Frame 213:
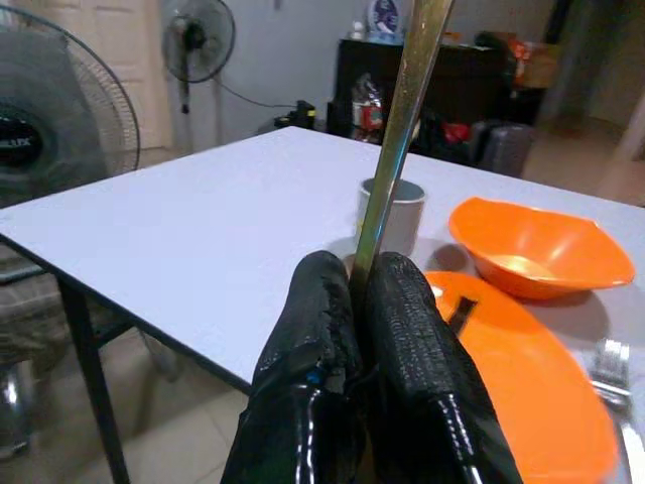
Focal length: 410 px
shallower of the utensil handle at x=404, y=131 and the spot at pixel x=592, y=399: utensil handle at x=404, y=131
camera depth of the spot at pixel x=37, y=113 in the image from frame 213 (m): 0.808
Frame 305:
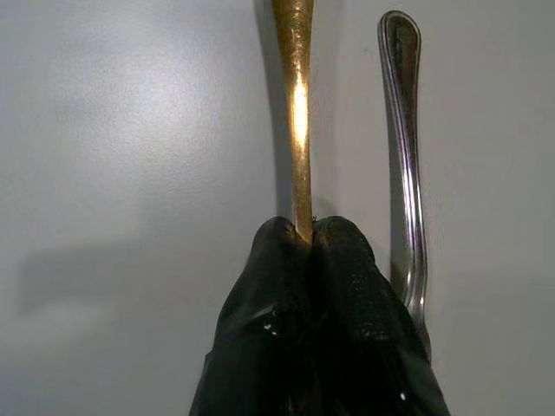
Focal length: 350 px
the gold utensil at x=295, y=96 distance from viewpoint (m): 0.097
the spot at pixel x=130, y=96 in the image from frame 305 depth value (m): 0.107
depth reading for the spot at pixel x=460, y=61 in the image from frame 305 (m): 0.127
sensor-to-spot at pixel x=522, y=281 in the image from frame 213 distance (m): 0.391
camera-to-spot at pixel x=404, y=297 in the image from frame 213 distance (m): 0.074
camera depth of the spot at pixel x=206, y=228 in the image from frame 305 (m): 0.106
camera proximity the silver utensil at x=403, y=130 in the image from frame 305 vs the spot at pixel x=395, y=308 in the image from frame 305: spot at pixel x=395, y=308 in the image from frame 305
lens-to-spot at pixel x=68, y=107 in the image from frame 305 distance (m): 0.104
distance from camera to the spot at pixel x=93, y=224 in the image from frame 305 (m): 0.101
